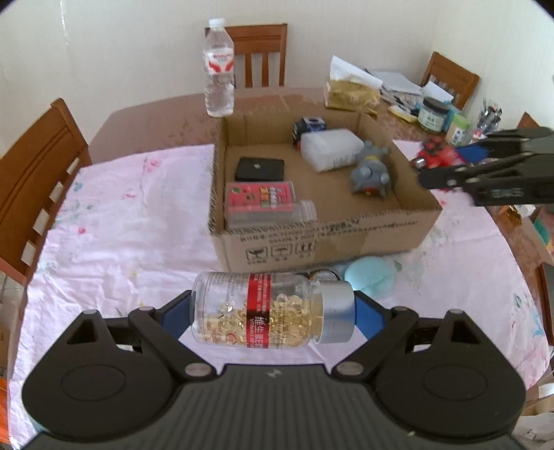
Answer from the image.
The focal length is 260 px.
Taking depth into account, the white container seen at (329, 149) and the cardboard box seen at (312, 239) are 6.6 inches apart.
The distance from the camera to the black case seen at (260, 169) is 14.0 inches.
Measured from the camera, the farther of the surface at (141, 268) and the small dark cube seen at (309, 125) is the small dark cube seen at (309, 125).
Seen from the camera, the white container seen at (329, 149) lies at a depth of 13.6 inches.
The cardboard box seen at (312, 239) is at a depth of 9.4 inches.
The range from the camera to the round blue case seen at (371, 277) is 10.0 inches.
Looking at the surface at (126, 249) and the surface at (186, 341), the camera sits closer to the surface at (186, 341).
